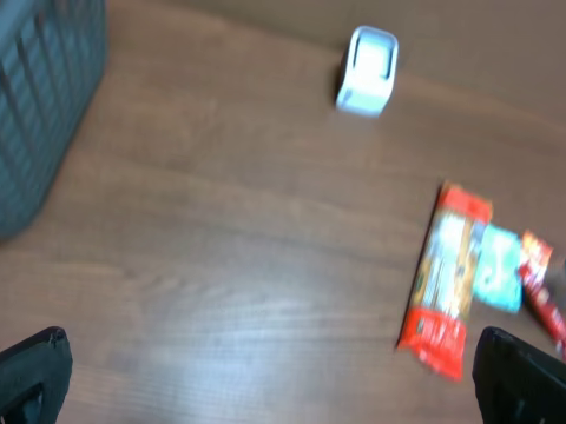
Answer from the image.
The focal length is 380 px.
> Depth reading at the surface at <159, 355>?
44.3 centimetres.
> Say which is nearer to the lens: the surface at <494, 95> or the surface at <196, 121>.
The surface at <196, 121>.
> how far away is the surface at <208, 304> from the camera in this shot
48.5 centimetres.
